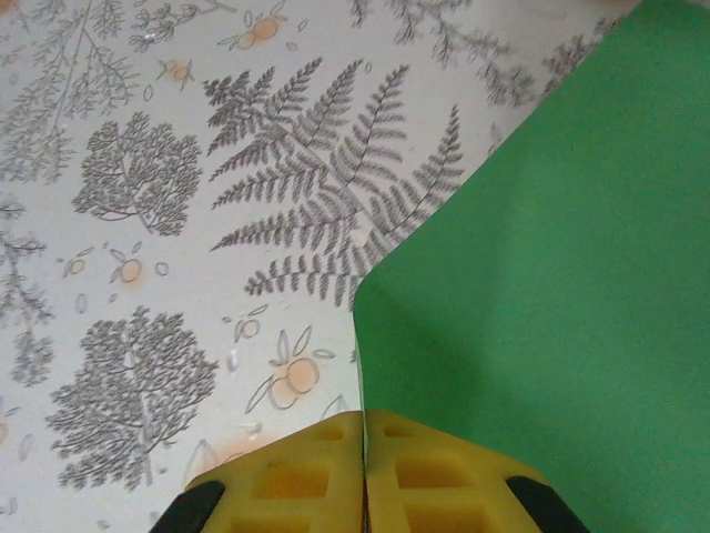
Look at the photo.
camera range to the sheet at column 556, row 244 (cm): 13
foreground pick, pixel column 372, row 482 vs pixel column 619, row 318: pixel column 372, row 482
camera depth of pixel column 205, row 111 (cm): 19
